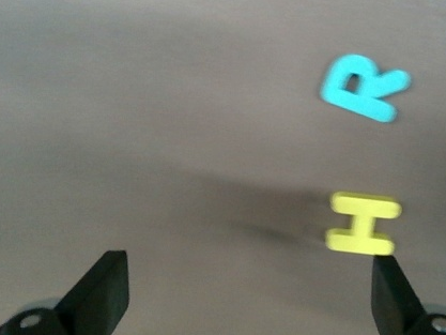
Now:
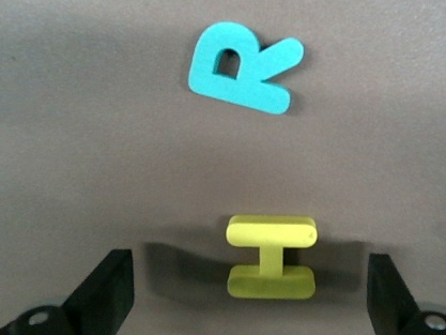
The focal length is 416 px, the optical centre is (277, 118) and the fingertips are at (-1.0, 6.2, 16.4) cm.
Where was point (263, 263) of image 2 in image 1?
[356, 227]
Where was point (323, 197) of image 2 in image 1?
[405, 183]
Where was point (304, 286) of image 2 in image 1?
[385, 245]
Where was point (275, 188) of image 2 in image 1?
[370, 173]
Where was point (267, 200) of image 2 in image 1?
[363, 180]
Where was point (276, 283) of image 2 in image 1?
[364, 242]
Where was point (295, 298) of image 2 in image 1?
[377, 254]
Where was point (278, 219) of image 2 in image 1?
[372, 197]
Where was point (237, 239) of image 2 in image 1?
[339, 208]
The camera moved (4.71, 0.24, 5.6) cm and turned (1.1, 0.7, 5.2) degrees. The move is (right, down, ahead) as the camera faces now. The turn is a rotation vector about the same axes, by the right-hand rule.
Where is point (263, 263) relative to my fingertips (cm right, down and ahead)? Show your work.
In image 1: (356, 227)
Lens distortion: small
Corrected for the turn = (356, 227) rotated by (-1.1, -0.7, -5.2) degrees = (361, 228)
Shift in x = 361 - 263 = 98 px
Pixels from centre = 361 - 277 = 84 px
Depth = (focal length × move right - pixels from centre × move ahead) / shift = (416 × 4.71 - 84 × 5.6) / 98 = (1959.36 - 470.4) / 98 = 1488.96 / 98 = 15.2 cm
Right of the camera = (x - centre x) × depth / focal length = (263 - 277) × 15.2 / 416 = -0.5 cm
Down from the camera = (y - centre y) × depth / focal length = (263 - 118) × 15.2 / 416 = 5.3 cm
From the fingertips = (right, down, depth) - fingertips = (-0.5, 5.3, 15.2) - (-1.0, 6.2, 16.4) = (0.5, -0.9, -1.2) cm
Between the fingers? yes
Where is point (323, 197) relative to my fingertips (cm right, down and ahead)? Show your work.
In image 1: (405, 183)
Lens distortion: small
Corrected for the turn = (405, 183) rotated by (-1.1, -0.7, -5.2) degrees = (406, 179)
Shift in x = 406 - 323 = 83 px
Pixels from centre = 406 - 277 = 129 px
Depth = (focal length × move right - pixels from centre × move ahead) / shift = (416 × 4.71 - 129 × 5.6) / 83 = (1959.36 - 722.4) / 83 = 1236.96 / 83 = 14.9 cm
Right of the camera = (x - centre x) × depth / focal length = (323 - 277) × 14.9 / 416 = 1.6 cm
Down from the camera = (y - centre y) × depth / focal length = (197 - 118) × 14.9 / 416 = 2.8 cm
From the fingertips = (right, down, depth) - fingertips = (1.6, 2.8, 14.9) - (-1.0, 6.2, 16.4) = (2.6, -3.4, -1.5) cm
Between the fingers? no
